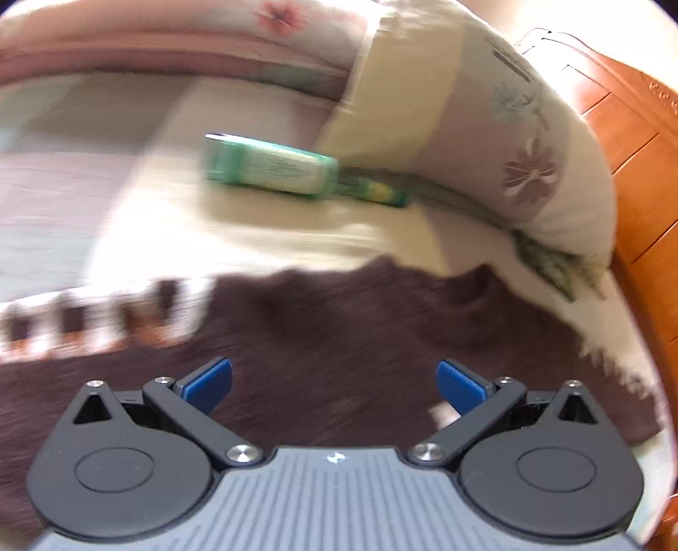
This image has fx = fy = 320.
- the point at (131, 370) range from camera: 15.4 cm
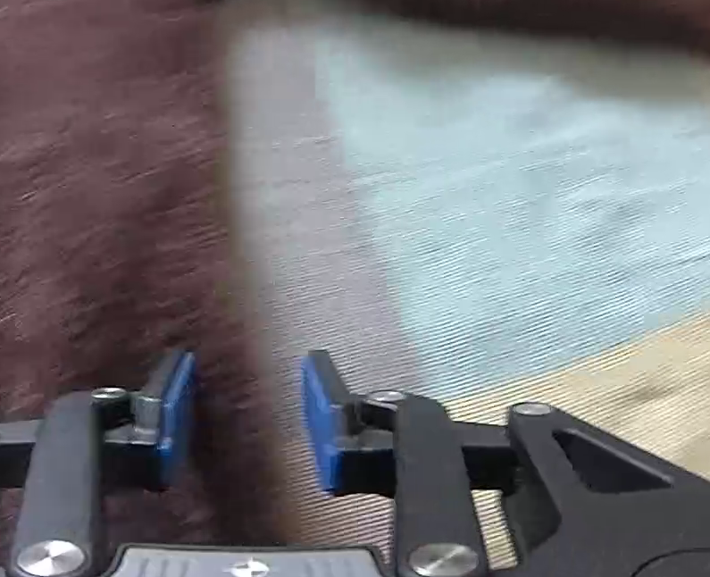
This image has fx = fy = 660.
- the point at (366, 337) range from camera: 20.7 cm
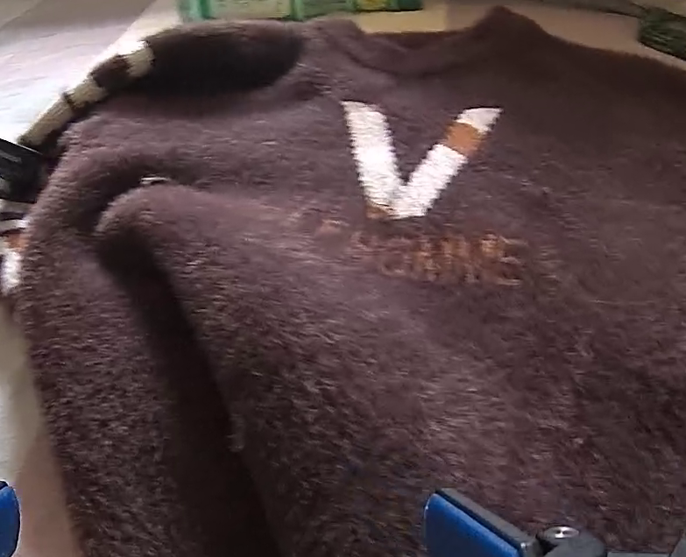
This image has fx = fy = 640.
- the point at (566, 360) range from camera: 27.4 cm
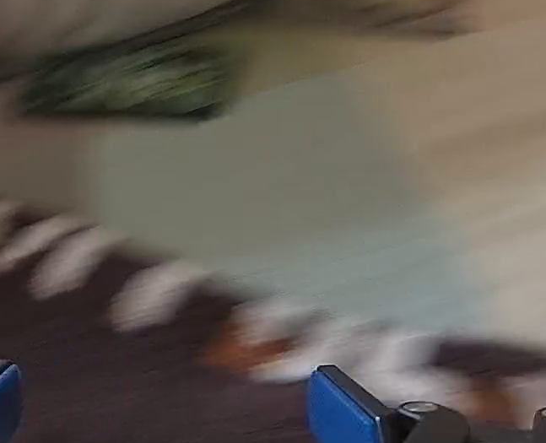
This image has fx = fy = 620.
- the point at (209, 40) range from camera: 43.1 cm
